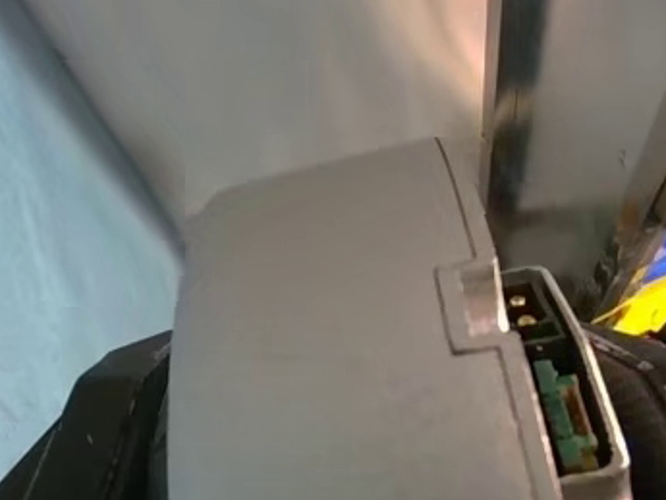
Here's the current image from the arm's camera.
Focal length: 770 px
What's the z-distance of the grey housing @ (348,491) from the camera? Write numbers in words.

Six centimetres

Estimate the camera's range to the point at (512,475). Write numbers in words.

Six centimetres

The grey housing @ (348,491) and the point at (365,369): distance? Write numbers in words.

One centimetre

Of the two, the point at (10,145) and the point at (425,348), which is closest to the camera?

The point at (425,348)

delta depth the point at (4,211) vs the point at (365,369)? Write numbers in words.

Twenty-six centimetres

